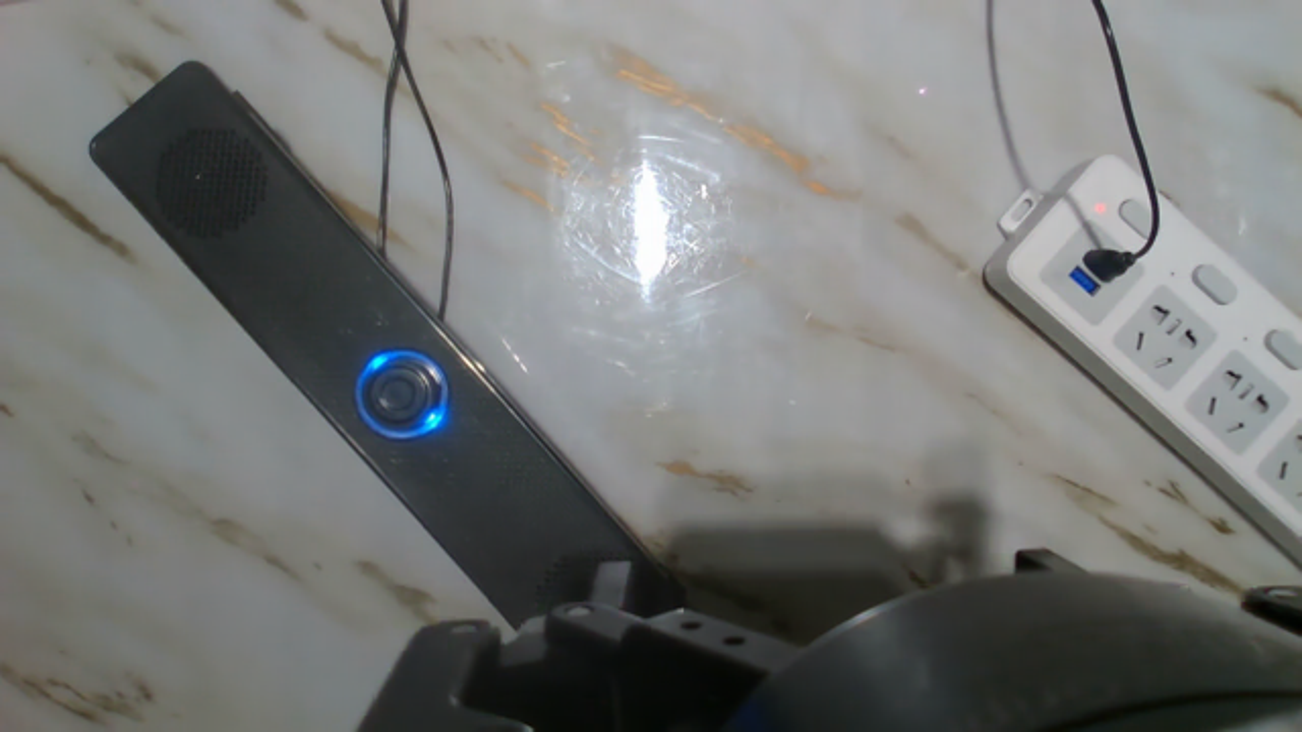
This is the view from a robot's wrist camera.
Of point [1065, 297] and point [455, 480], point [455, 480] is higher.
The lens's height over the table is 427 mm.
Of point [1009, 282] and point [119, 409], point [119, 409] is lower.
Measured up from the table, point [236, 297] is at 59 mm.
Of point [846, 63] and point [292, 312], point [846, 63] is lower.
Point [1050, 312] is 28 mm above the table.
